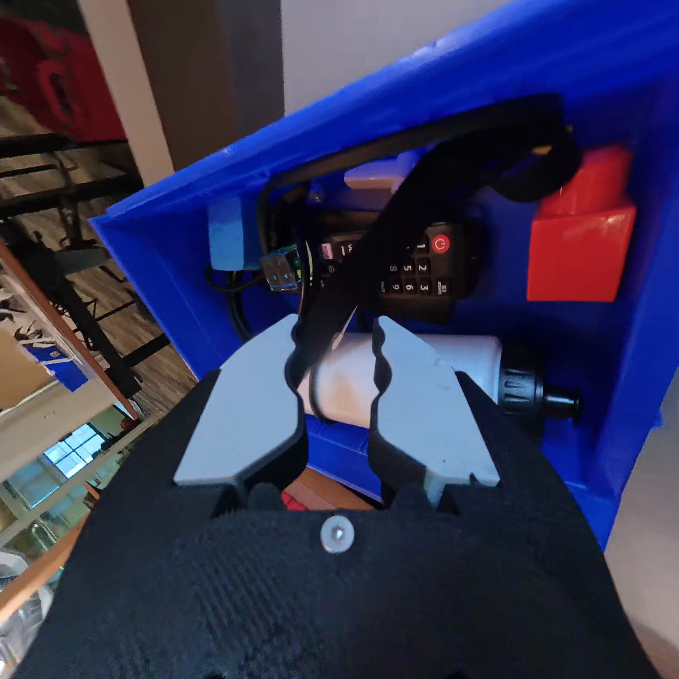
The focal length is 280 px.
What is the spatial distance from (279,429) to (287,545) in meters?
0.028

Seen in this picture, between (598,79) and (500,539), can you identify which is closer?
(500,539)

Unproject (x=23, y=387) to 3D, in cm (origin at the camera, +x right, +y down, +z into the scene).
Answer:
(-152.2, 23.1, 137.4)

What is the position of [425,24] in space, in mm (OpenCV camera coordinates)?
(38, -141, 127)

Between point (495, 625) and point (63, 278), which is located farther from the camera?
point (63, 278)

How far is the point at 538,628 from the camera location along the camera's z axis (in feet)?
0.132

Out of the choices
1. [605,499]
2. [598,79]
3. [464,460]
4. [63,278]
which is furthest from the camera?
[63,278]

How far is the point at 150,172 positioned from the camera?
29.1 centimetres

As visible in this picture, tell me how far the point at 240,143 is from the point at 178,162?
8.93 inches

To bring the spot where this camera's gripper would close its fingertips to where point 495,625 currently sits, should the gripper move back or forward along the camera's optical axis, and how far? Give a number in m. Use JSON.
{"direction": "back", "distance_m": 0.104}

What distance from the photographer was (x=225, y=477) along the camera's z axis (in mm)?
62

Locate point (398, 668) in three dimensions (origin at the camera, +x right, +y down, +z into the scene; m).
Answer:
(0.008, 0.043, 0.037)

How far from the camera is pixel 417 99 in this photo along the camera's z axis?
74 mm

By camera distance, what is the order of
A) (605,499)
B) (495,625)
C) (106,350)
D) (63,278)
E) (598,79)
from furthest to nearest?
(106,350), (63,278), (605,499), (598,79), (495,625)

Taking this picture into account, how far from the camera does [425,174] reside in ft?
0.432

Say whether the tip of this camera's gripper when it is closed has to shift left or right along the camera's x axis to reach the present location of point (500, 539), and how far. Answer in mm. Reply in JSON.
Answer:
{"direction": "right", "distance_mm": 30}

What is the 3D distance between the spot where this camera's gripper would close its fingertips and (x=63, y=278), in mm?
1571

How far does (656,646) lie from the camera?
29.2cm

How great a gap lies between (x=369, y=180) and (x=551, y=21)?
12.0 cm

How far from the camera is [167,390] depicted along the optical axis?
3.988 m

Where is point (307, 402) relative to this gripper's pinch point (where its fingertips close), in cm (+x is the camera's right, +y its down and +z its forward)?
(-2.4, 5.7, 7.3)

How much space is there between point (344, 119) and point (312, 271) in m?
0.109

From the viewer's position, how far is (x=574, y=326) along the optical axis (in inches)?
6.38

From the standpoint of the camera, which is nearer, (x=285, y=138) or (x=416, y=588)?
(x=416, y=588)

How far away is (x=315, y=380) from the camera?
20.5 cm

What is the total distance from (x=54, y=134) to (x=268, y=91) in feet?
5.650

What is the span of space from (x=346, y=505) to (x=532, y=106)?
461mm
